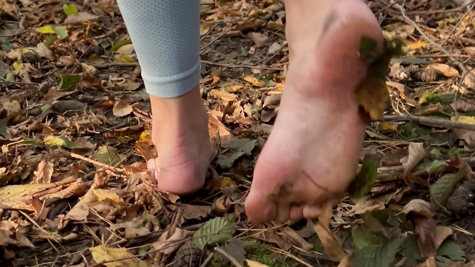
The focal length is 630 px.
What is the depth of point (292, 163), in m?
0.670
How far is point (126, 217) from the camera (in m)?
0.817
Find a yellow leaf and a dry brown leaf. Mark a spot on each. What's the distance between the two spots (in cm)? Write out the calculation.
Yellow leaf: pixel (373, 97), depth ≈ 63.9 cm
Dry brown leaf: pixel (328, 236), depth ≈ 66.3 cm
Gap in the image plane ≈ 15.2 cm
Depth gap = 66.3 − 63.9 = 2.4 cm
Distance = √(gap in the image plane² + depth gap²) = √(15.2² + 2.4²) = 15.4 cm
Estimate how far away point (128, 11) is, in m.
0.734
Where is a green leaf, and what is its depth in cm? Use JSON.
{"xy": [365, 177], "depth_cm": 65.5}
